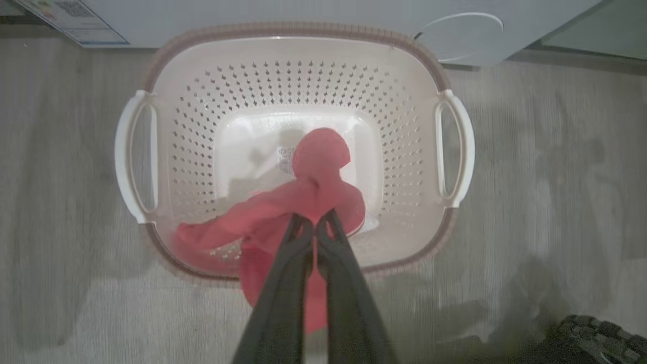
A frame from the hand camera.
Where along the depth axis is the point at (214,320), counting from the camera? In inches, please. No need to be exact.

15 in

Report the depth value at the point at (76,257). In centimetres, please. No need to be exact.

34 cm

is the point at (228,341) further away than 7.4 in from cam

yes

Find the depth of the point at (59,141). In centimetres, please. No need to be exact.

34 cm

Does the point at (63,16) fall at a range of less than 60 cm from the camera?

yes

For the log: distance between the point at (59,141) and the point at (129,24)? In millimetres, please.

217 mm

